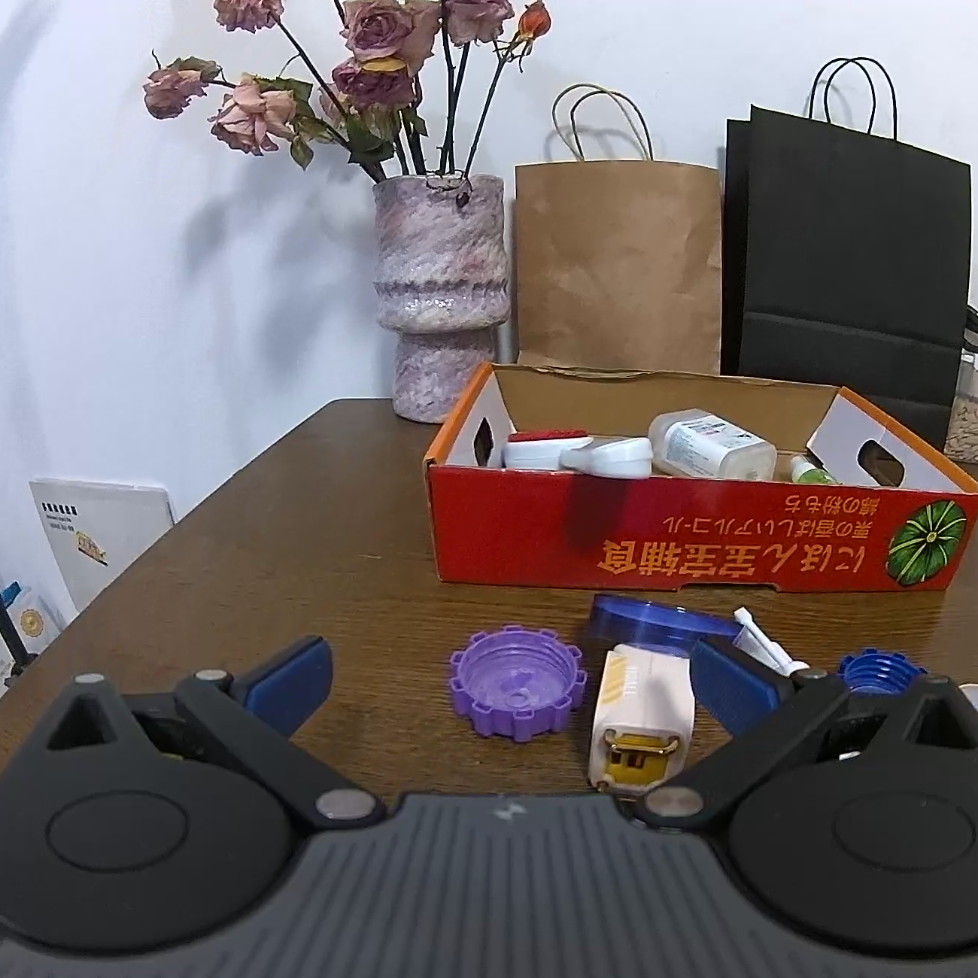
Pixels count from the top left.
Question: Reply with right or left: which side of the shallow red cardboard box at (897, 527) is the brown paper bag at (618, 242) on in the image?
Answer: left

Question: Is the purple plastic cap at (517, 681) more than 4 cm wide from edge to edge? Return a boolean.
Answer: true

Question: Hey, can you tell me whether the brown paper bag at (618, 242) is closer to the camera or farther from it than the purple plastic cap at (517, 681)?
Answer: farther

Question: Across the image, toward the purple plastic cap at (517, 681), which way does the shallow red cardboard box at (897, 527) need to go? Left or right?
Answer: left

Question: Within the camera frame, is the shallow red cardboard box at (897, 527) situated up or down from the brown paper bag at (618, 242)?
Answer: down

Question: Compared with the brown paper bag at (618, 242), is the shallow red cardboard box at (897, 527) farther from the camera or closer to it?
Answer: closer

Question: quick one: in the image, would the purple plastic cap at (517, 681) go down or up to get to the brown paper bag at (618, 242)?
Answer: up

